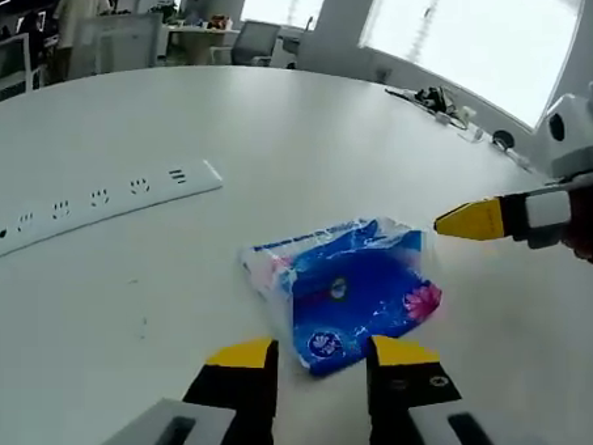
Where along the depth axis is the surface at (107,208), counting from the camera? 8.0 inches
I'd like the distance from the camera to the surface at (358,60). 86.3 inches
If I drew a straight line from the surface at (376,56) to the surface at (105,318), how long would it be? 101.5 inches
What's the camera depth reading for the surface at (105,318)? 5.3 inches
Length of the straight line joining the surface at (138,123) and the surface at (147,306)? 11.6 inches
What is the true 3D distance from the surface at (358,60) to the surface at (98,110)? 95.6 inches
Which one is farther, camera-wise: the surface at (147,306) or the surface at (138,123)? the surface at (138,123)
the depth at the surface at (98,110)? 13.6 inches
